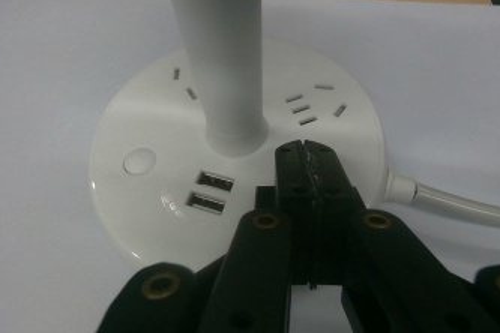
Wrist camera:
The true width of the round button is 1.2 centimetres.
